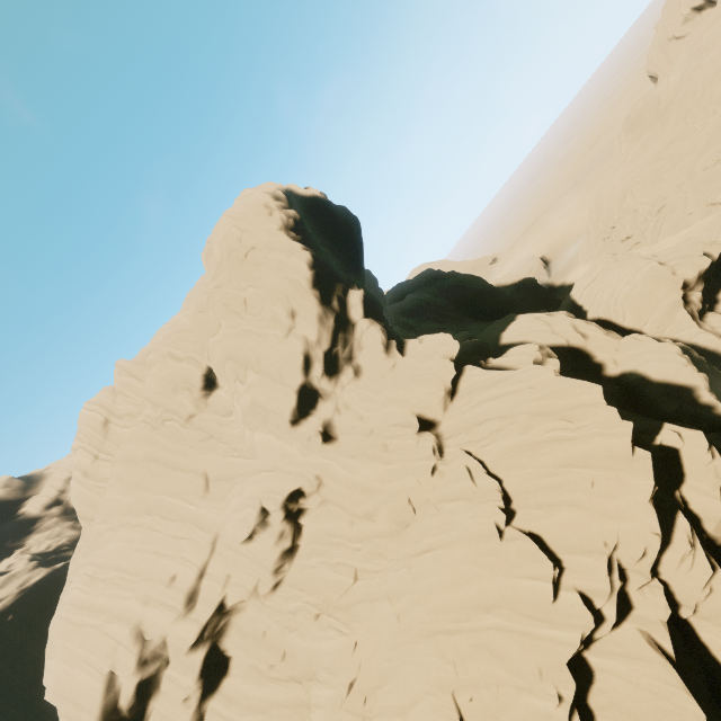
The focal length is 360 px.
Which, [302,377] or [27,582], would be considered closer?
[302,377]

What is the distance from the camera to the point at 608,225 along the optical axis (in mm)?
57219

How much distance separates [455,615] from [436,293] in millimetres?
42533

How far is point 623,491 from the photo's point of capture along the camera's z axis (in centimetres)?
1478

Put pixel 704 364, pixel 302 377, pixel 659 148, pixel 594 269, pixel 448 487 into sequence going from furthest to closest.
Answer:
pixel 659 148 > pixel 594 269 > pixel 704 364 > pixel 302 377 > pixel 448 487

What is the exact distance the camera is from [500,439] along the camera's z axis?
61.8ft

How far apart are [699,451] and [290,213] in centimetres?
2707

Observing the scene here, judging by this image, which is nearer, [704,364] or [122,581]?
[122,581]

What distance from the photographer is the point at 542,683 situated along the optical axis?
13.0m

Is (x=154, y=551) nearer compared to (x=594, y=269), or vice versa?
(x=154, y=551)

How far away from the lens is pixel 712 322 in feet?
106

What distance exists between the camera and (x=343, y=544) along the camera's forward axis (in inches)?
859

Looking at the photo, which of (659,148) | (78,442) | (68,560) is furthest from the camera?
(68,560)

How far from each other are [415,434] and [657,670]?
13239 millimetres

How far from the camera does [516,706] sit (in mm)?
13258

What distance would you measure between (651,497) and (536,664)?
7.85 m

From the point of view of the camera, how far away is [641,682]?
12727mm

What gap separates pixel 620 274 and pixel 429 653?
1475 inches

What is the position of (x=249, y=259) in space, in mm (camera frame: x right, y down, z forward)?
(-7440, -6761, 24172)

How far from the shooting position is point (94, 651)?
71.7 ft

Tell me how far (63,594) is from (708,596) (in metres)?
41.9

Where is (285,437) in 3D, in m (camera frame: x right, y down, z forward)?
(-4.78, 4.92, 23.00)

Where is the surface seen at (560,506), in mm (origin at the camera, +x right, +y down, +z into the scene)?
(8676, 6330, 15641)
